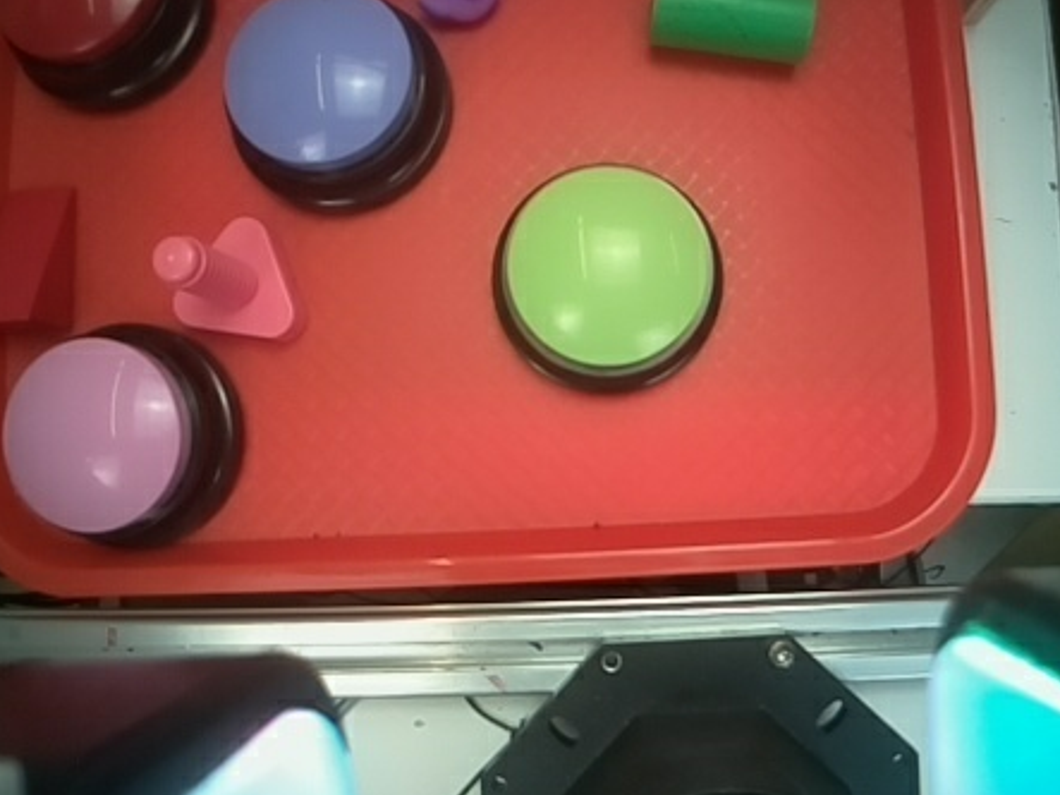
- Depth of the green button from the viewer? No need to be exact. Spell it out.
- two hundred seventy-six millimetres
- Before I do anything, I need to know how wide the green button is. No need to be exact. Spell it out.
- seventy-seven millimetres
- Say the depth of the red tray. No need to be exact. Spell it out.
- two hundred ninety-seven millimetres
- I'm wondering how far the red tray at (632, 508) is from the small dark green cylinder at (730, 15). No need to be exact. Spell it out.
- one hundred eighty-seven millimetres
